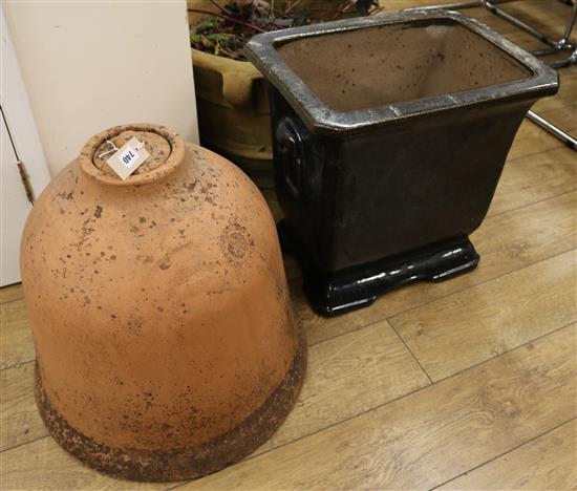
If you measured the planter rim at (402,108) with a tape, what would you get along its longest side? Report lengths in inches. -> Approx. 17.9 in.
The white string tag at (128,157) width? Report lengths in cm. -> Approx. 3.3 cm.
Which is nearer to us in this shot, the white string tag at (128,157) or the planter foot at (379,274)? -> The white string tag.
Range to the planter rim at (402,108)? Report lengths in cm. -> Approx. 123.4 cm.
